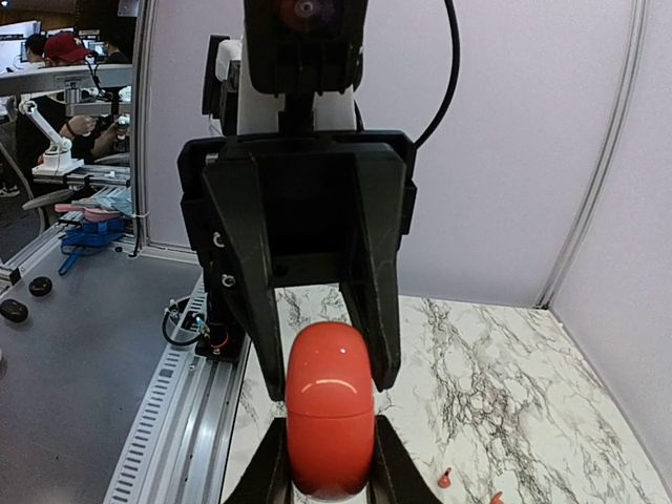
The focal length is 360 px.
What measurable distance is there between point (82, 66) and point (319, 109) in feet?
2.56

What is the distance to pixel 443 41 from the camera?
578mm

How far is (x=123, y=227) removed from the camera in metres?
0.77

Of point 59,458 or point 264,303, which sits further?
point 59,458

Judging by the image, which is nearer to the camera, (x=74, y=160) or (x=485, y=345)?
(x=485, y=345)

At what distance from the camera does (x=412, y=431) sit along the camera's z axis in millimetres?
451

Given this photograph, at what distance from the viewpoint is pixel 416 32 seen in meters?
0.57

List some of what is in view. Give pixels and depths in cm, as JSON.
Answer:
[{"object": "tiny red plastic earbuds", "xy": [446, 480], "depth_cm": 37.3}]

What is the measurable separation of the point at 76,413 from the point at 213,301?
27.2cm

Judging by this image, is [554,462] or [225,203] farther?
[554,462]

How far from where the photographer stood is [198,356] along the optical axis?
507 millimetres

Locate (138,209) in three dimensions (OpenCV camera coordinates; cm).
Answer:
(-40.8, -8.7, 70.6)

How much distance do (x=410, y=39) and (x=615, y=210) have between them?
0.60 m

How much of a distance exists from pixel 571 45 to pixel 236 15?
2.288 ft

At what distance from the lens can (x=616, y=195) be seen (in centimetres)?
64.6

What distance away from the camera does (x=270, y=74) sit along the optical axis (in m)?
0.11

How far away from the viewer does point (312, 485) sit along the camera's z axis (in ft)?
0.24

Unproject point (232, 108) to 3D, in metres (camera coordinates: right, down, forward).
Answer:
(-0.069, -0.103, 0.244)
